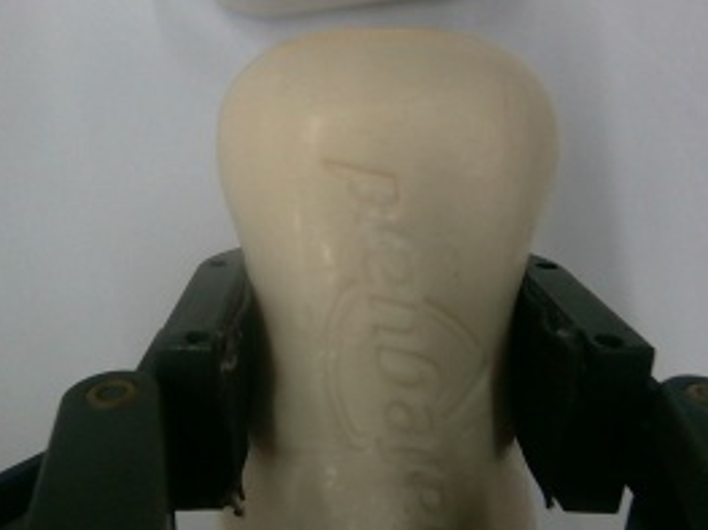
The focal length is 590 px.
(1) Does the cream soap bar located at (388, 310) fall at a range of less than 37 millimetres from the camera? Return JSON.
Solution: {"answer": false}
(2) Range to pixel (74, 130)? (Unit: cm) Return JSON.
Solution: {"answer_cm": 17.7}
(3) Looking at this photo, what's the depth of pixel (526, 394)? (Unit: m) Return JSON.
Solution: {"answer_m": 0.078}
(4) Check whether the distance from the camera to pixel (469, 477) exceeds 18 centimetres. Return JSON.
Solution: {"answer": false}
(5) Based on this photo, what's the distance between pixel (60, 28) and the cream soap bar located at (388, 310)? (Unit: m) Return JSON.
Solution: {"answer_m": 0.161}
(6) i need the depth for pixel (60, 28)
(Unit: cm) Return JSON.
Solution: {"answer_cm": 17.4}
